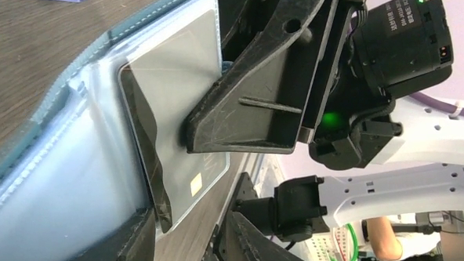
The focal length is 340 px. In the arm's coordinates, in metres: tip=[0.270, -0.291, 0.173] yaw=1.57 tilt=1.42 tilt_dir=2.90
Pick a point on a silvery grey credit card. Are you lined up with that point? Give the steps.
Silvery grey credit card: pixel (183, 85)
Where the gripper would land, going straight down: (177, 216)
Error right in the picture ~ -0.034 m
Error up in the picture ~ 0.039 m
Picture right, in the arm's axes = (cos(yaw), sin(yaw)) = (cos(1.57), sin(1.57)) = (0.001, 1.000)
Picture up, in the arm's axes = (-sin(yaw), cos(yaw)) = (-1.000, 0.001)
Move = error right * picture right + error up * picture up = -0.034 * (0.001, 1.000) + 0.039 * (-1.000, 0.001) = (-0.039, -0.034) m
Target = tip + move = (0.270, -0.291) + (-0.039, -0.034) = (0.231, -0.325) m
Distance to move = sqrt((-0.039)**2 + (-0.034)**2) = 0.052 m
Lined up (within 0.02 m)? 0.052 >= 0.02, so no
